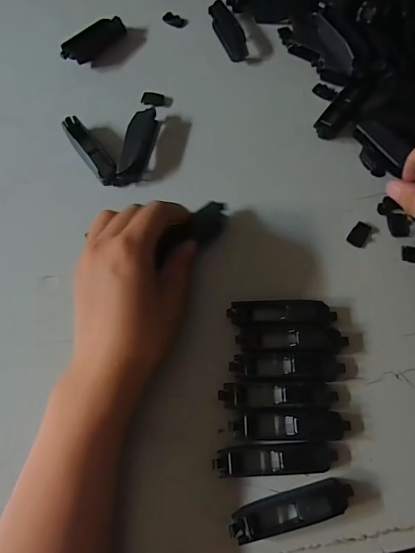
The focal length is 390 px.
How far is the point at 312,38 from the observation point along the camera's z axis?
36.3cm

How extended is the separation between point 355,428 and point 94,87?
14.26 inches

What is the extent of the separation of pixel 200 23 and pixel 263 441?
0.39 meters

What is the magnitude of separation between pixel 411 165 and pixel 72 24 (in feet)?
1.09

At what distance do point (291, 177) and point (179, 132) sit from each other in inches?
4.25

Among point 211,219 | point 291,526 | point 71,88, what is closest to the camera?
point 291,526

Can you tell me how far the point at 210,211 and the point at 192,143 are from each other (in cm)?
8.2

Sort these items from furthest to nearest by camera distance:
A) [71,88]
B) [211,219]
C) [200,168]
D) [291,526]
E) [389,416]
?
[71,88] → [200,168] → [211,219] → [389,416] → [291,526]

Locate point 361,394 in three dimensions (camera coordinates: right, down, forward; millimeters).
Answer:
(104, 79, 260)

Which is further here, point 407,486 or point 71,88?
point 71,88

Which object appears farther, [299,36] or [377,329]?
[299,36]

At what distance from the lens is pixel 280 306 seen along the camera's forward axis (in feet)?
0.89

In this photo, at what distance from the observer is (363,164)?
32.4cm

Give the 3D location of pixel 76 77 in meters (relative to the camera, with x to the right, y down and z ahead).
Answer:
(-0.124, -0.189, 0.365)

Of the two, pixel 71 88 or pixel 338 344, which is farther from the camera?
pixel 71 88

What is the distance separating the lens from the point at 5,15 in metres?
0.36

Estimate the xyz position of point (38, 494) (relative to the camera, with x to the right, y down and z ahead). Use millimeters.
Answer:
(-88, 114, 201)

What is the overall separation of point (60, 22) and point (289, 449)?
421mm

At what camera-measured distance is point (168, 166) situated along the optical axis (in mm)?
330

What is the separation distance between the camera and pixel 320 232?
30.4 cm

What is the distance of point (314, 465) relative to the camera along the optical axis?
0.24 m

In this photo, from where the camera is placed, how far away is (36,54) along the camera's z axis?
1.186 ft

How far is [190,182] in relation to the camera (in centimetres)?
32.1
